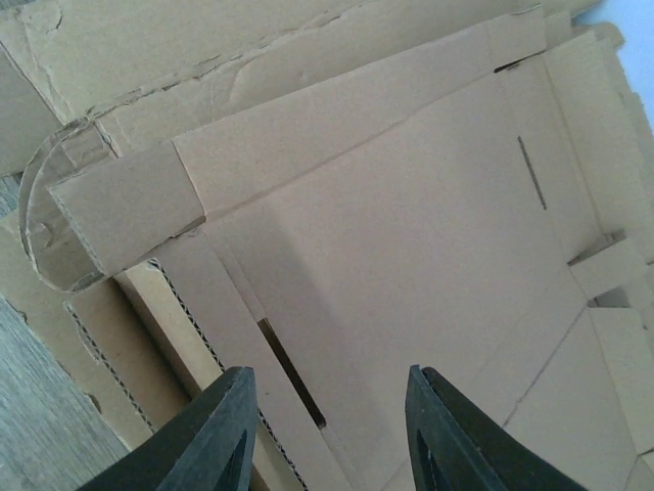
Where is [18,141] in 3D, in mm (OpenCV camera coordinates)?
(-122, -41, 157)

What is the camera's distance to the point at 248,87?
18.8 cm

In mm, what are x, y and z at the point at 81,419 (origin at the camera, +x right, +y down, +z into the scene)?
(-108, 77, 174)

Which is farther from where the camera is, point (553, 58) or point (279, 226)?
point (553, 58)

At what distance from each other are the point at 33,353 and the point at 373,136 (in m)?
0.173

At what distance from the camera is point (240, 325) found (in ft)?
0.407

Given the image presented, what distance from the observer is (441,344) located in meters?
0.191

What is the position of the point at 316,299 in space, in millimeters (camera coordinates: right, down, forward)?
(-3, 20, 151)

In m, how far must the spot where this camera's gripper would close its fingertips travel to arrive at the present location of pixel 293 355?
0.050

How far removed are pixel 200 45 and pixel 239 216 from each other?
106 millimetres

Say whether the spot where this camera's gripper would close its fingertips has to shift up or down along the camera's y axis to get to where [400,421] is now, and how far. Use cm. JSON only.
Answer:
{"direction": "down", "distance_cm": 4.2}

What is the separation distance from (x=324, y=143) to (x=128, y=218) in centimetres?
7.9

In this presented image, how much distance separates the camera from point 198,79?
0.180 meters

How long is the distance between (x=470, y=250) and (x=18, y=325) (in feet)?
0.697

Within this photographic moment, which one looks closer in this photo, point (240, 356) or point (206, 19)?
point (240, 356)

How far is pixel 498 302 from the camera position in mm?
218

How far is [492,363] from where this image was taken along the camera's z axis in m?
0.209

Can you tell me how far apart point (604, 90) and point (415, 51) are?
0.147m

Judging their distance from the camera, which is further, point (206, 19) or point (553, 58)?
point (553, 58)

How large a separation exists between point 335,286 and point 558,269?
17.2 cm

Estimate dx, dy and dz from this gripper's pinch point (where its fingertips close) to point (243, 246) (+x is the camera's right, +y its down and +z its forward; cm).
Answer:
(-2.9, -3.4, 3.8)

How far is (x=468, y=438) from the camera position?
62 mm

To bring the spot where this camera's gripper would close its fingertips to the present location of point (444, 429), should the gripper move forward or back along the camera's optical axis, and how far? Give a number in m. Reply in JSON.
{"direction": "back", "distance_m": 0.023}

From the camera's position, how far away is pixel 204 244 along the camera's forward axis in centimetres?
11.9

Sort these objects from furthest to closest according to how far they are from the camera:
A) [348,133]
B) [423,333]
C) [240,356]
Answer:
[423,333], [348,133], [240,356]

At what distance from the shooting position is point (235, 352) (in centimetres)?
12.1

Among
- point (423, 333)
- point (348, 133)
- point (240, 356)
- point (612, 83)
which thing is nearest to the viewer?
point (240, 356)
